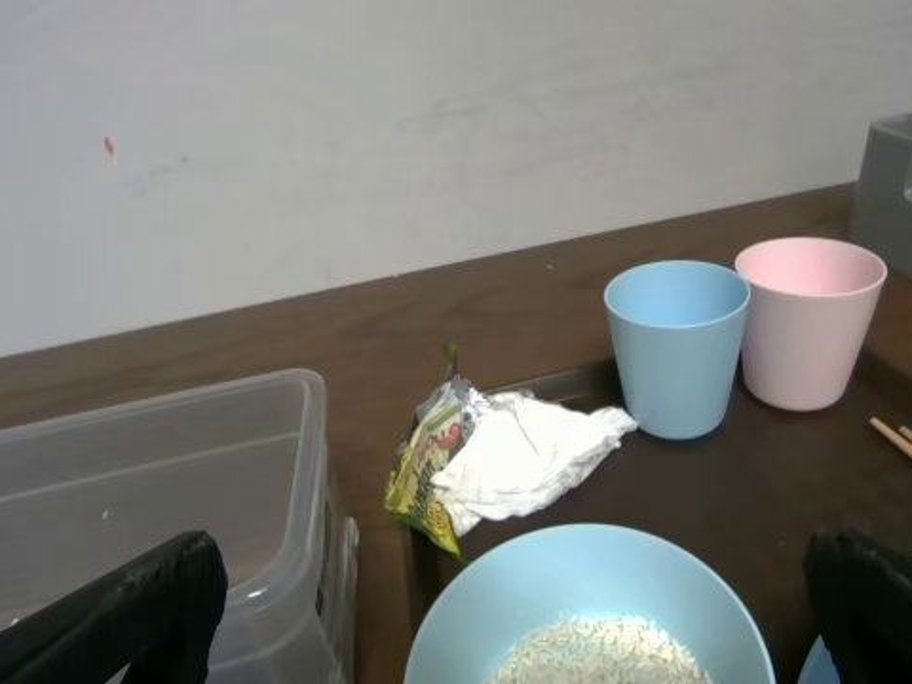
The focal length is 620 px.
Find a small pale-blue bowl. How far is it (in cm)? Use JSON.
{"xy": [595, 570], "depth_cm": 24.7}
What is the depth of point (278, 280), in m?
0.593
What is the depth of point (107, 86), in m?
0.490
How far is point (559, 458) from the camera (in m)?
0.325
